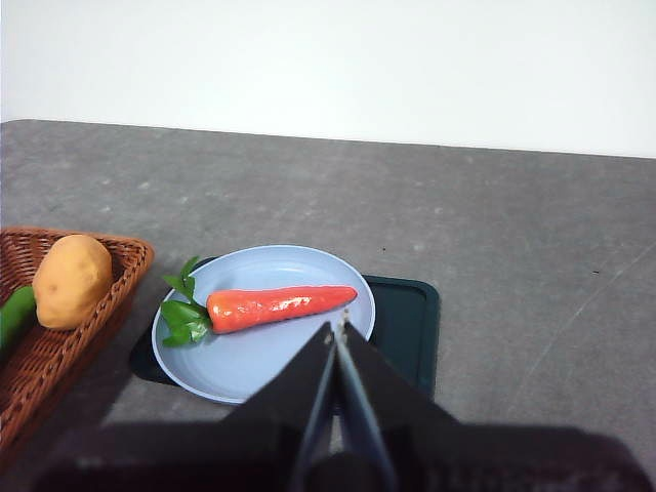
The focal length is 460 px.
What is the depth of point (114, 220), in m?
0.617
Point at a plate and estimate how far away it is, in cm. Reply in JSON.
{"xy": [223, 368], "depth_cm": 40.3}
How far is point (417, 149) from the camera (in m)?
0.758
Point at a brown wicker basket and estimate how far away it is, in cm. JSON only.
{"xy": [42, 378], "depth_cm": 33.0}
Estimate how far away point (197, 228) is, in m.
0.597
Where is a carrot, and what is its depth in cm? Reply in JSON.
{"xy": [236, 310], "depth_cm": 41.2}
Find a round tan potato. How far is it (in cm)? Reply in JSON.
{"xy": [72, 281], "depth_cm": 40.9}
